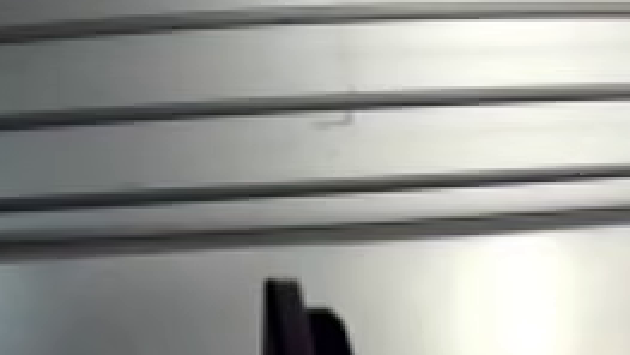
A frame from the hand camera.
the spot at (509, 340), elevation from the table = 0 millimetres
